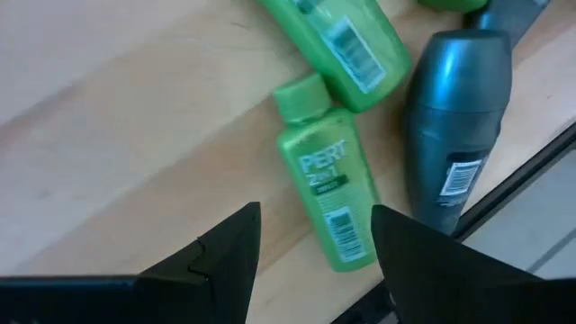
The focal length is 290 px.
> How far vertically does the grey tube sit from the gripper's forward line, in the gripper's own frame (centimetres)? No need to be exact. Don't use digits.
up by three centimetres
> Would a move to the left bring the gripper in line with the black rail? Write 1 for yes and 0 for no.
0
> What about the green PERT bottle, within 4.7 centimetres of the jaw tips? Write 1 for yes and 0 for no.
1
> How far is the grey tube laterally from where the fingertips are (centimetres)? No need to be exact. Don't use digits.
right by six centimetres
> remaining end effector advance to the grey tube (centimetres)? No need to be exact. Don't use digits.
three centimetres
